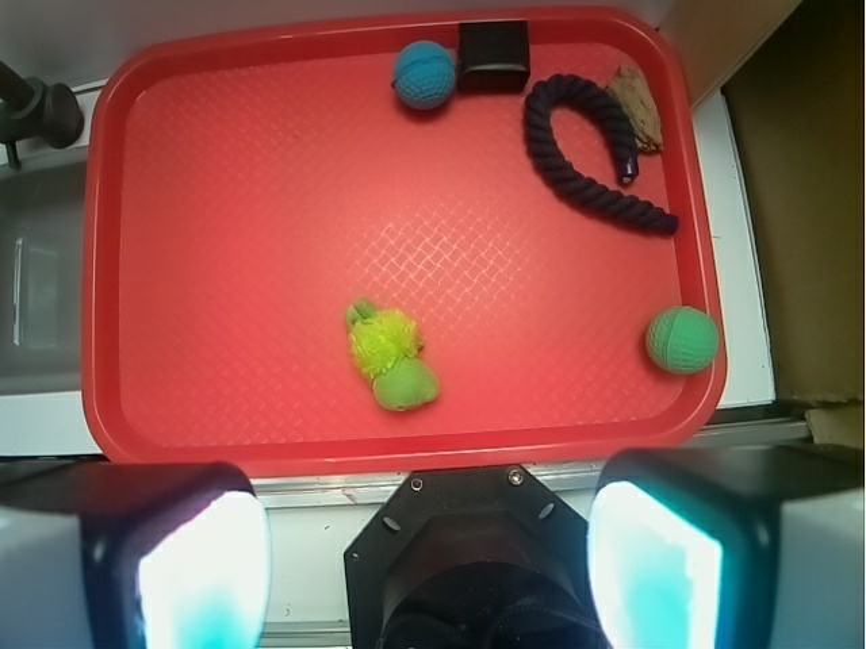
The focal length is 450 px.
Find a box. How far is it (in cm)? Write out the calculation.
Location: (491, 58)
Opposite edges: (458, 56), (529, 56)
Size in the image = 529 − 458 = 71 px
Actual size ≈ 4.9 cm
Depth = focal length × actual size / size in the image = 450 × 4.9 / 71 = 31.1 cm
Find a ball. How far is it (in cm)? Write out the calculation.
Location: (425, 75)
Opposite edges: (424, 41), (424, 110)
Size in the image = 110 − 41 = 69 px
Actual size ≈ 4.5 cm
Depth = focal length × actual size / size in the image = 450 × 4.5 / 69 = 29.3 cm
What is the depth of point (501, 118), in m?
0.306
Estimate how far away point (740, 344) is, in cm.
29.1
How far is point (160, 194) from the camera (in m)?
0.311
